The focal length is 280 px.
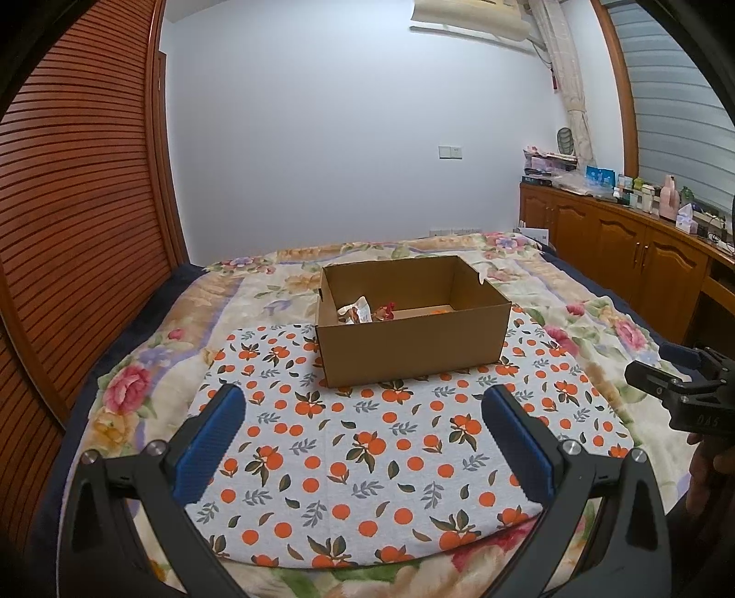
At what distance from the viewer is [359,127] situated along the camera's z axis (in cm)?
158.6

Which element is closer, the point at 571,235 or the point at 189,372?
the point at 189,372

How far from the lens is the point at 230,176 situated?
162.5 centimetres

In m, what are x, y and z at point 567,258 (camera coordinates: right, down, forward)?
(1.295, -0.302, 1.450)

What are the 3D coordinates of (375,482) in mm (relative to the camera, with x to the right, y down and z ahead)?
(13, 214, 295)

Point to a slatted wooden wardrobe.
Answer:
[69,207]

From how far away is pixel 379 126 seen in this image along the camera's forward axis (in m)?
1.593

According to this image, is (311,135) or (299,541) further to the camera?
(311,135)

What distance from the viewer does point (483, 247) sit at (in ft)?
3.614

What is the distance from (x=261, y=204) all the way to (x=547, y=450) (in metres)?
1.995

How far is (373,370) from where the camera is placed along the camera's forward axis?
43.7 centimetres

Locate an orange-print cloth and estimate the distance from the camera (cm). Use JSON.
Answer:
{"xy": [367, 460], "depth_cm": 32.6}

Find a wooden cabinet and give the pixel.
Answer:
[643,257]

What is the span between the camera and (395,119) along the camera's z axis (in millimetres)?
1574

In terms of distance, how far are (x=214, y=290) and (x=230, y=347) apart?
35.6 centimetres

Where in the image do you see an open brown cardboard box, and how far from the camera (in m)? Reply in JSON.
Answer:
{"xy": [413, 349], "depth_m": 0.424}

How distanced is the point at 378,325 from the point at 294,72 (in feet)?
6.188

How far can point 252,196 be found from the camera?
5.635 ft

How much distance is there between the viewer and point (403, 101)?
1.516 m

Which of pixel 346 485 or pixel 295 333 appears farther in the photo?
pixel 295 333

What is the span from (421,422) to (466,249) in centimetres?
89.2
